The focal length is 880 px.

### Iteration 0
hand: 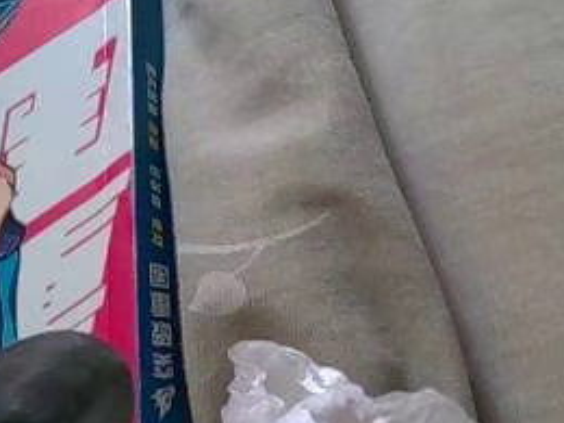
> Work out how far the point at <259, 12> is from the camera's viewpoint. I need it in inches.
7.5
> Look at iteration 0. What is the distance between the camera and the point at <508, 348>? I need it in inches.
5.9

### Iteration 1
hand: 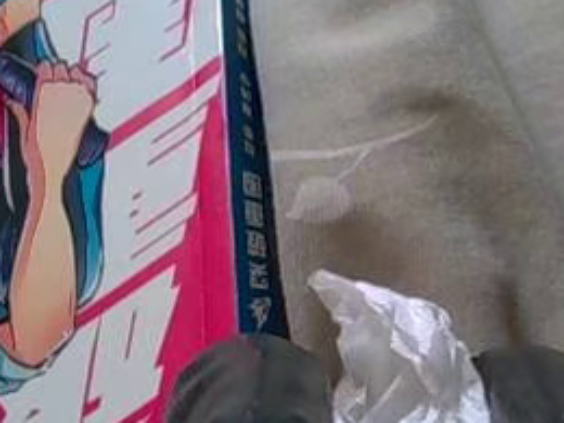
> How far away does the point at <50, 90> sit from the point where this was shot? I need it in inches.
7.2
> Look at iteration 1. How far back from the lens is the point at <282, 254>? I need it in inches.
5.8

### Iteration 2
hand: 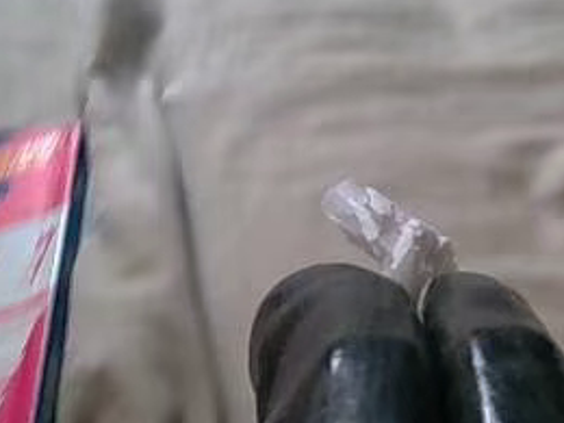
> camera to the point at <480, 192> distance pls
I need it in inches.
14.2

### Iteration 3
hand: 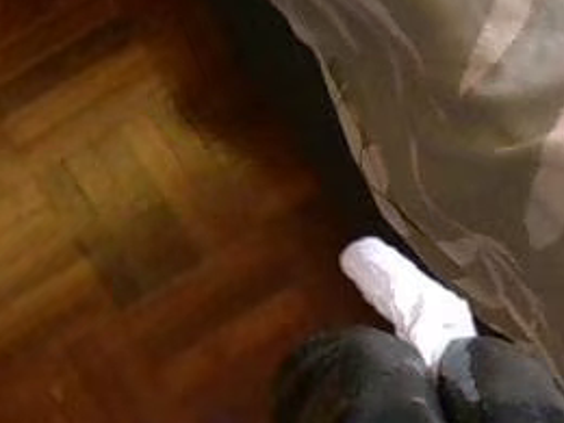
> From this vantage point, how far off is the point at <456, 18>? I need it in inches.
12.2
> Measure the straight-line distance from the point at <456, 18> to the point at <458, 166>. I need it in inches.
2.0
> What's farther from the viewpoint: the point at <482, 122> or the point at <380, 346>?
point at <482, 122>
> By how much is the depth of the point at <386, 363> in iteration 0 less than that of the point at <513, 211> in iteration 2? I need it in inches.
8.1
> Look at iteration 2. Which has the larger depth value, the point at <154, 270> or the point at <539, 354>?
point at <154, 270>
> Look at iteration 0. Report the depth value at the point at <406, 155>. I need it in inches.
6.9
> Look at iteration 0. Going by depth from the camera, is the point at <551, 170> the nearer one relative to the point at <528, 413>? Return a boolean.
false
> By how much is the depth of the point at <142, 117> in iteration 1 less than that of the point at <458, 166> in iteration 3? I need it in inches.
5.8
